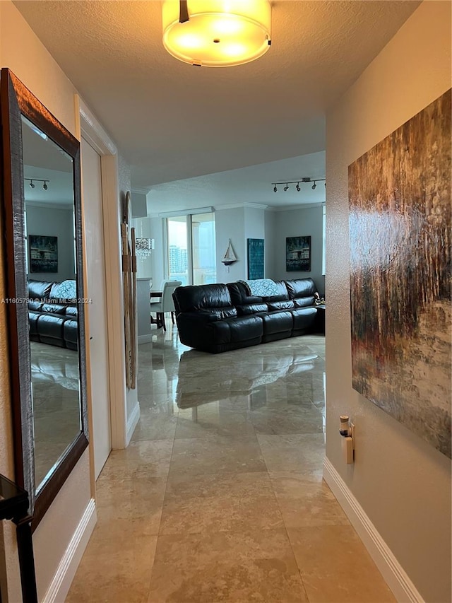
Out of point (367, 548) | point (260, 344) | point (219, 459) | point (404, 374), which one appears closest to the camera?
point (404, 374)

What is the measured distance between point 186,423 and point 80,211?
7.10 feet

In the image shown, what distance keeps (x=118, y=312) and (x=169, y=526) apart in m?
1.49

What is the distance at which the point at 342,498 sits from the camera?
2287mm

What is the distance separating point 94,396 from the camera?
2625mm

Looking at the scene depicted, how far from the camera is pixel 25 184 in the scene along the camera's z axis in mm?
1472

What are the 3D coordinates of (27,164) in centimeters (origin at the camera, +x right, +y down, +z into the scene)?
(-72, -50, 150)

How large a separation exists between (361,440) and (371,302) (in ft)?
2.36

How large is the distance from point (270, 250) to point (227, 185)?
9.58ft

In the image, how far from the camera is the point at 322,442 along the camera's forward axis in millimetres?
3150

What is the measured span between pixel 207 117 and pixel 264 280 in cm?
559

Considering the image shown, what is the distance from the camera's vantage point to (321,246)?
9383 millimetres

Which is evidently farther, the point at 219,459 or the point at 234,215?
the point at 234,215

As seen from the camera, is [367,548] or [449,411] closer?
[449,411]

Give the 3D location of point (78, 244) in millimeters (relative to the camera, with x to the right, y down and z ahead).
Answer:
(-735, -282, 2047)

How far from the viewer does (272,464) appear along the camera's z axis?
2828 mm

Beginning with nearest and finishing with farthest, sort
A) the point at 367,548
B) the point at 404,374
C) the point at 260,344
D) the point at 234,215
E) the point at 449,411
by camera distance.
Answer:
the point at 449,411
the point at 404,374
the point at 367,548
the point at 260,344
the point at 234,215

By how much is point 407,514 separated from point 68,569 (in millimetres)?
1431

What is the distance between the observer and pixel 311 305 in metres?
8.20

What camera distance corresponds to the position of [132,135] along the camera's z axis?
2.78 metres

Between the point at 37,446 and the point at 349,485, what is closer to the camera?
the point at 37,446

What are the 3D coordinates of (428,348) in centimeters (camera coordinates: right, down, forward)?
(67, 16, 136)

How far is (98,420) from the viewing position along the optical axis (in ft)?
8.95
